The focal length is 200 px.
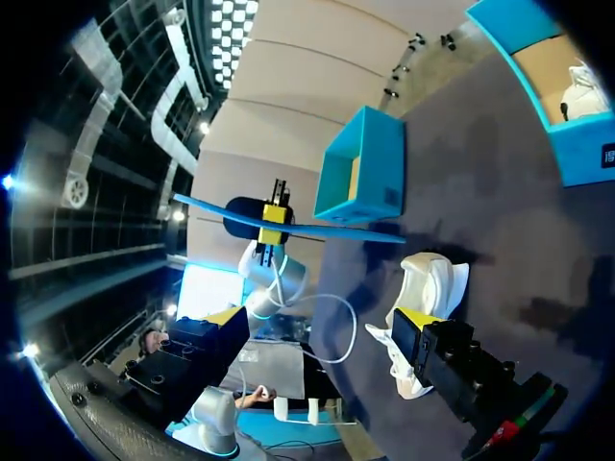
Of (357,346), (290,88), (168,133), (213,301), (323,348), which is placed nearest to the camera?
(357,346)

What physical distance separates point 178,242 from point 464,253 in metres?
6.72

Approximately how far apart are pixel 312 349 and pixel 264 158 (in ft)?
5.32

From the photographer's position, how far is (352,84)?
6.174ft

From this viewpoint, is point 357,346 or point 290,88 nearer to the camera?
point 357,346

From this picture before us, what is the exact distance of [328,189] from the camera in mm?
821

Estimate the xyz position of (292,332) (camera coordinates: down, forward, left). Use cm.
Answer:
(114.2, 219.1, 33.8)

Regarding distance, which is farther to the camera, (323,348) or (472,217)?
(323,348)

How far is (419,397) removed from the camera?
285 mm

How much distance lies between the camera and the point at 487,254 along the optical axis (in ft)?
0.82

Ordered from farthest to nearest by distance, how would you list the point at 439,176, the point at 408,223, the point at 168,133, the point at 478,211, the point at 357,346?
the point at 168,133 > the point at 357,346 > the point at 408,223 > the point at 439,176 > the point at 478,211

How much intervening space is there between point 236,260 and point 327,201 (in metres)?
1.51

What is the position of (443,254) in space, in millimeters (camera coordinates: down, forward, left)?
(35, 347, -241)

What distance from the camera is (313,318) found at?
103.2 centimetres

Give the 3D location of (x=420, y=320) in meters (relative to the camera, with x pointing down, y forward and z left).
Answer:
(0.044, 0.090, -0.051)

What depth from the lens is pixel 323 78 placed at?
179.1 cm

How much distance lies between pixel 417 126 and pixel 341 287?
0.62m

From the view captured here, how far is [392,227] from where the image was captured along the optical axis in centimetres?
53.0

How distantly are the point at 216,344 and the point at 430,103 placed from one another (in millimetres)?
626

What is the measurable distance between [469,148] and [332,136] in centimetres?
201.7

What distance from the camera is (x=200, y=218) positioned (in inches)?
69.67

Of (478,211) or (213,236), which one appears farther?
(213,236)

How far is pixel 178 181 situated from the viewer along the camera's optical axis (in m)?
4.83
